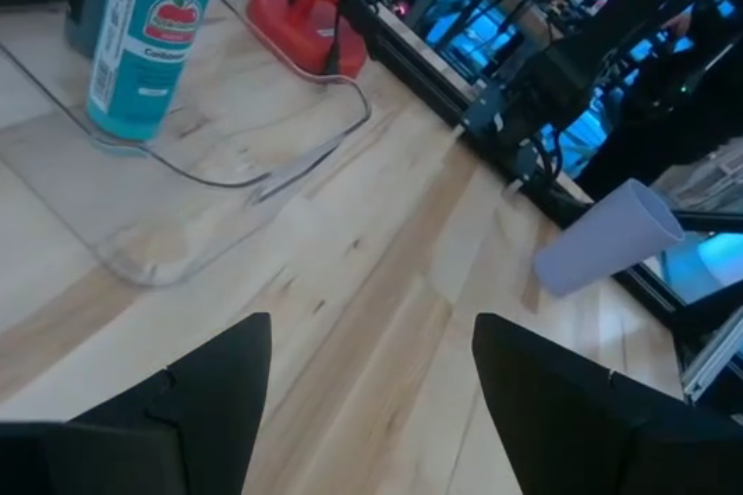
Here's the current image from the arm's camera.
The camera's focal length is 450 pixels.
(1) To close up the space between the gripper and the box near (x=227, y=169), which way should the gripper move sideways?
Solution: Left.
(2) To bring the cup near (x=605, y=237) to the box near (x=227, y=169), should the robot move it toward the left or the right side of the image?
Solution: Left.
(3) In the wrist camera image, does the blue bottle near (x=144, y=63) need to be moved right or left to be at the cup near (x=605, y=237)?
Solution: Right.
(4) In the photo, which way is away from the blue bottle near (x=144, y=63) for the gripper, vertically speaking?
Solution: Down.
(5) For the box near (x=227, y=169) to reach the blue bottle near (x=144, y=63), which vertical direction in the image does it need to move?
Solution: Up.
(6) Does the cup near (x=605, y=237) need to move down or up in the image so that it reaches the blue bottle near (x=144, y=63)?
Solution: Up.
